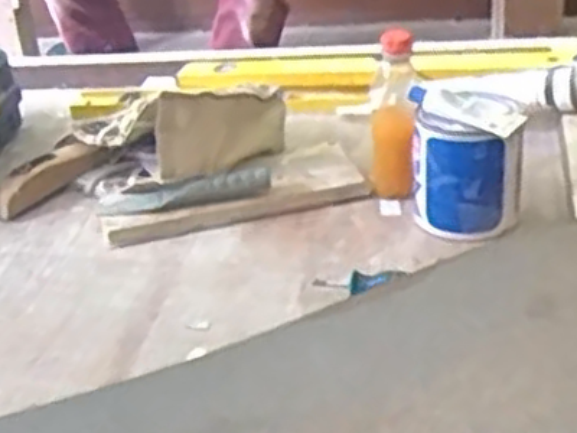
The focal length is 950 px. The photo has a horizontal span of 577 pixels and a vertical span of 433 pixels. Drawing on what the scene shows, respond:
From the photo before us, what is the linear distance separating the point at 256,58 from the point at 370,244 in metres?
0.465

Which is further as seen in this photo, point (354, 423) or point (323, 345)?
point (323, 345)

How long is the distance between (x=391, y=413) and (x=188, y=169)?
1.361 feet

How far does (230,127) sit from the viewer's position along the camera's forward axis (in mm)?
1085

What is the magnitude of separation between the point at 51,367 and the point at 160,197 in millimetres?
261

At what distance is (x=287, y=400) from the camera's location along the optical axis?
78.0 centimetres

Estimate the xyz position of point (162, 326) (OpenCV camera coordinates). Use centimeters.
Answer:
(-11.6, 10.2, 87.1)

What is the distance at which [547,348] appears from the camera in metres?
0.769

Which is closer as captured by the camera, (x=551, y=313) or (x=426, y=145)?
(x=551, y=313)

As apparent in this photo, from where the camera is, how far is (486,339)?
2.593 ft

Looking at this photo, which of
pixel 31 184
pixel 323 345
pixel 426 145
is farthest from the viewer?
pixel 31 184

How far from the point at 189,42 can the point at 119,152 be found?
150.2 centimetres

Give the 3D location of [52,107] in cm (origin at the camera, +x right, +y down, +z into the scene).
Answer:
(-33.6, -15.7, 132.8)

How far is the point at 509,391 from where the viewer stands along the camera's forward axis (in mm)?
738

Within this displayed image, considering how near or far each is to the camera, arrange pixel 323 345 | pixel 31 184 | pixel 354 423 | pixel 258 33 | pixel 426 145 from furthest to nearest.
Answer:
pixel 258 33 → pixel 31 184 → pixel 426 145 → pixel 323 345 → pixel 354 423

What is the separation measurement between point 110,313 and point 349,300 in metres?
0.228

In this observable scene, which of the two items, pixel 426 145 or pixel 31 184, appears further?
pixel 31 184

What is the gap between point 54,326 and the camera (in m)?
0.885

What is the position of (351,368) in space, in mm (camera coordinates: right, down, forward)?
(49, 124, 795)

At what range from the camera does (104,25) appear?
5.214ft

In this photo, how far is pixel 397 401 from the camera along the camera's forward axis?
75.1cm

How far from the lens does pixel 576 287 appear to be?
0.821 m

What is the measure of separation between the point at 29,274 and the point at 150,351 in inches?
7.48
